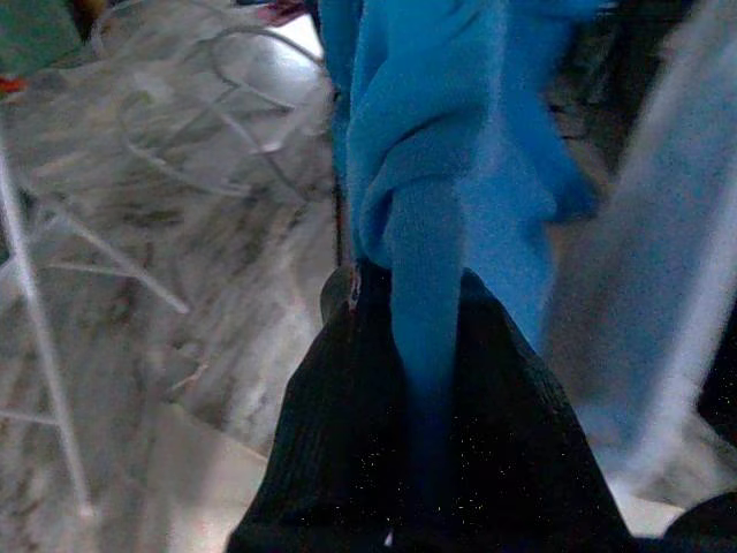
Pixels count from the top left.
Where along the depth axis is point (x=168, y=277), counting from the camera?

1058 mm

Of the two, point (x=403, y=225) and point (x=172, y=369), which one is farther back?

point (x=172, y=369)

Calculate the distance from point (x=172, y=369) to point (x=176, y=351).

38 mm

Does the camera see point (x=313, y=210) at a greater distance than point (x=95, y=312)?

yes

distance point (x=168, y=277) and point (x=95, y=312)

166 mm

